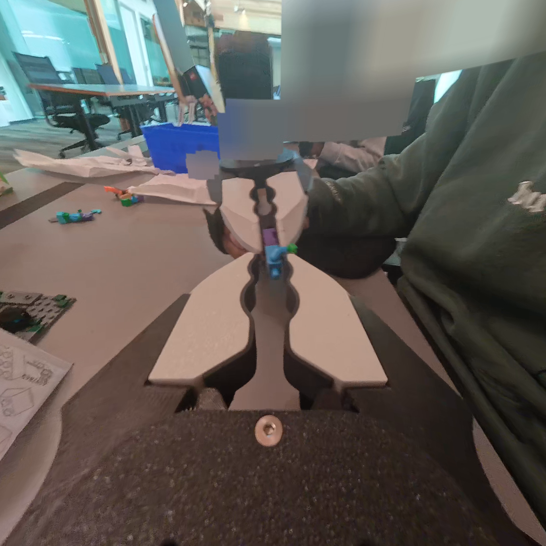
**Question:** Measure the straight-line distance from point [216, 244] to point [90, 145].
A: 1.07 m
B: 0.59 m
C: 1.94 m
D: 3.52 m
**Answer:** D: 3.52 m

**Question:** Measure the straight-line distance from point [139, 72] to point [455, 175].
A: 11.00 m
B: 7.05 m
C: 17.17 m
D: 4.52 m
**Answer:** B: 7.05 m

**Question:** Measure the straight-line distance from point [370, 360] to point [16, 117].
A: 7.00 m
B: 3.06 m
C: 10.59 m
D: 4.62 m
**Answer:** A: 7.00 m

**Question:** Give me the range from the camera to point [16, 117].
A: 7.31 m
B: 2.48 m
C: 4.26 m
**Answer:** C: 4.26 m

**Question:** Which sits further from the lens, point [370, 360] or point [15, 43]?
A: point [370, 360]
B: point [15, 43]
**Answer:** B: point [15, 43]

**Question:** Depth reading at point [216, 244]?
A: 0.37 m
B: 1.24 m
C: 0.68 m
D: 0.20 m
**Answer:** D: 0.20 m

**Question:** Give me the range from the camera to point [455, 175].
A: 0.39 m
B: 0.24 m
**Answer:** B: 0.24 m

